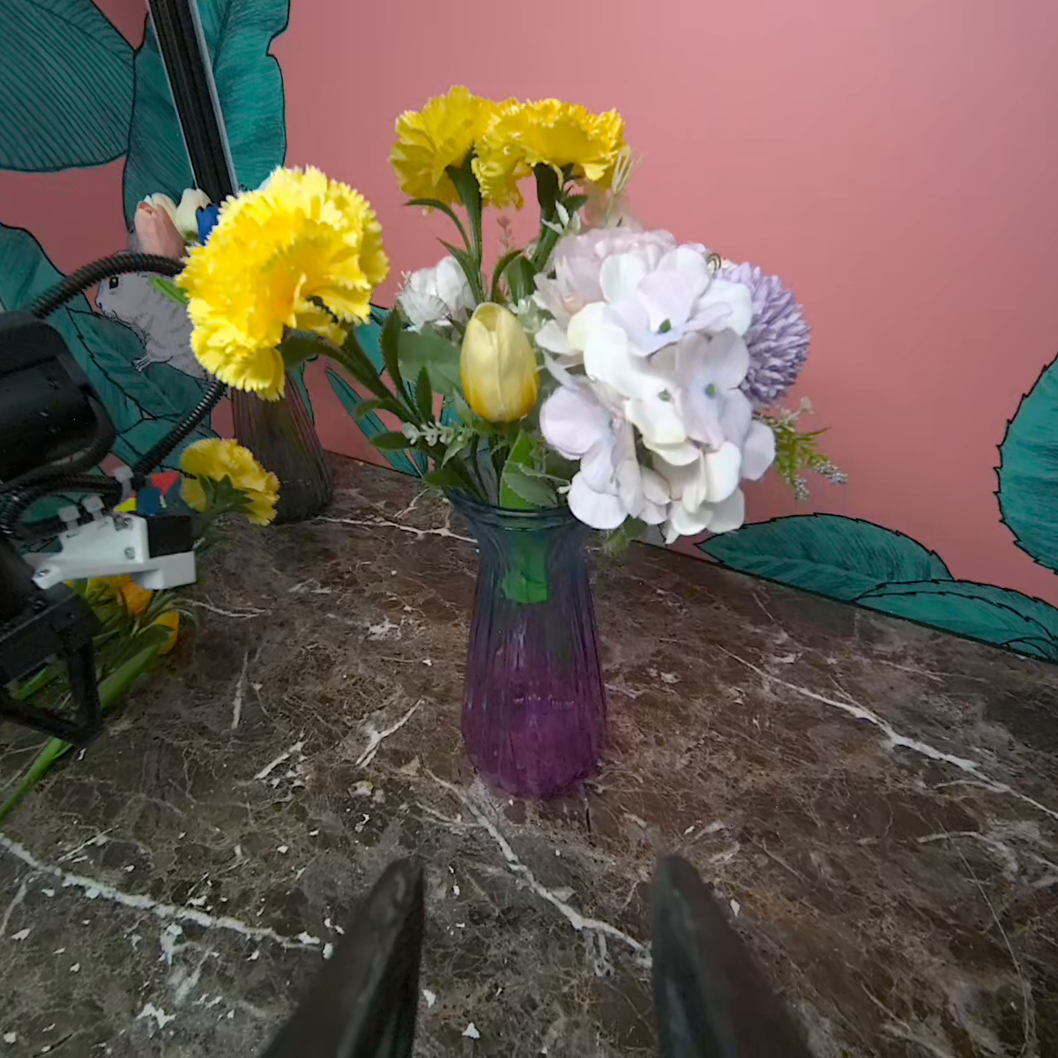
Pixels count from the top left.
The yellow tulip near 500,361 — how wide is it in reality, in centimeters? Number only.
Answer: 3.1
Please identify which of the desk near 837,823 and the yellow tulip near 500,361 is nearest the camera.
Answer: yellow tulip
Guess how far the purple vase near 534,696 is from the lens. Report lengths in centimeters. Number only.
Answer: 36.9
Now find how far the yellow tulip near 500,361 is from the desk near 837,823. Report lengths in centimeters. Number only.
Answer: 36.6
